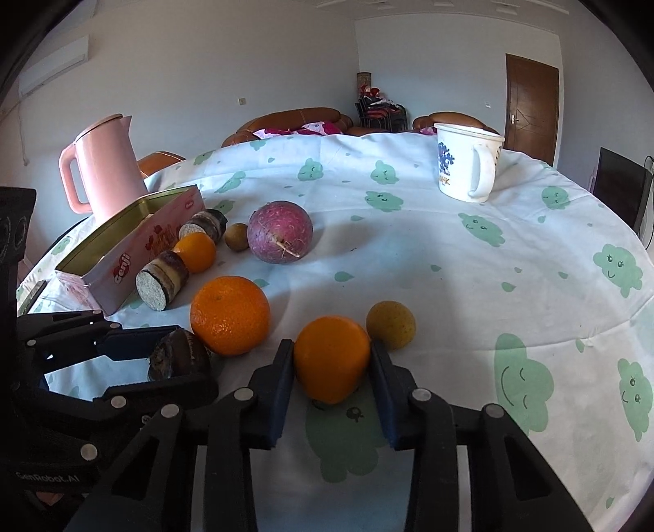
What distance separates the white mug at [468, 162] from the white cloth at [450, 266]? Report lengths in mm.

167 millimetres.

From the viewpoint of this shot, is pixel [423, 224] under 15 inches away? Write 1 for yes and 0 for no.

1

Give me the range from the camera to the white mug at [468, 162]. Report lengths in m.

0.247 metres.

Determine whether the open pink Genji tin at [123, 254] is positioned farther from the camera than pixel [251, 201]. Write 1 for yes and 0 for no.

0

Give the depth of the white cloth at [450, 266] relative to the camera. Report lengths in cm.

18.2 centimetres.

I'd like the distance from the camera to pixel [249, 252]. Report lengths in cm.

22.1 centimetres.

